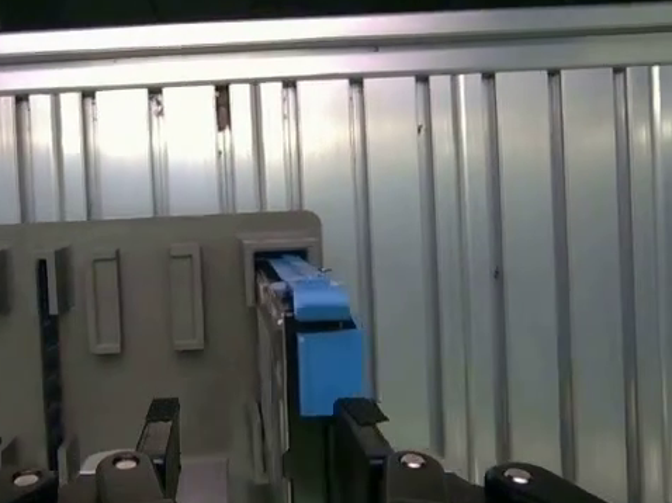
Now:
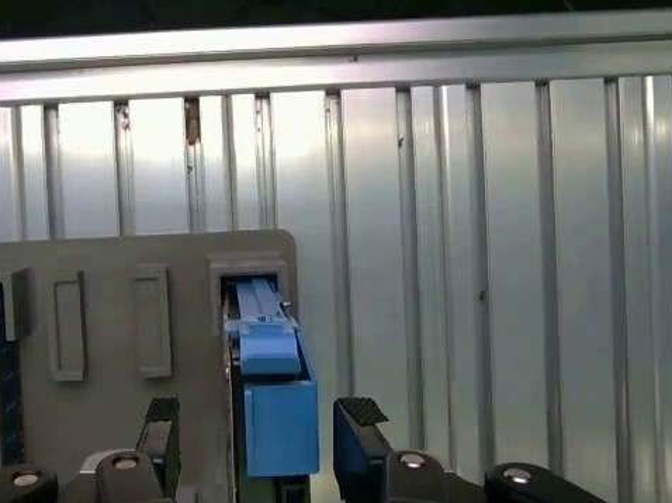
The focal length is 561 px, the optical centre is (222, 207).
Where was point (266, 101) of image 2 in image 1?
[292, 90]
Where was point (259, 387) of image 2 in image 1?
[311, 334]
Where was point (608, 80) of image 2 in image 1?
[616, 70]
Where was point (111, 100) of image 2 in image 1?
[146, 88]
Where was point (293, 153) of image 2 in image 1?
[318, 139]
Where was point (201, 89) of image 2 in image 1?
[231, 77]
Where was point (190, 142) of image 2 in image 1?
[220, 128]
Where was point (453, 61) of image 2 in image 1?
[469, 51]
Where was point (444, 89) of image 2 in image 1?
[462, 78]
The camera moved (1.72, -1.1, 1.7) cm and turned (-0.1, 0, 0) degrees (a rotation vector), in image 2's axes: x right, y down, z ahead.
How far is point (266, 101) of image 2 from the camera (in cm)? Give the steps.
In image 1: (292, 90)
Lens distortion: small
Corrected for the turn = (292, 90) rotated by (0.1, 0, 0) degrees = (292, 89)
Shift in x = 292 - 266 = 26 px
Pixels from centre = 292 - 222 = 70 px
Depth = (focal length * move right - pixels from centre * move ahead) / shift = (561 * 1.72 - 70 * 1.7) / 26 = (964.92 - 119) / 26 = 845.92 / 26 = 32.5 cm
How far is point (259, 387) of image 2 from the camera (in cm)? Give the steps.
In image 1: (311, 334)
Lens distortion: small
Corrected for the turn = (311, 334) rotated by (0.1, 0, 0) degrees = (311, 333)
Shift in y = 333 - 387 = -54 px
Pixels from centre = 333 - 207 = 126 px
Depth = (focal length * move down - pixels from centre * move ahead) / shift = (561 * (-1.1) - 126 * 1.7) / (-54) = (-617.1 - 214.2) / (-54) = -831.3 / (-54) = 15.4 cm
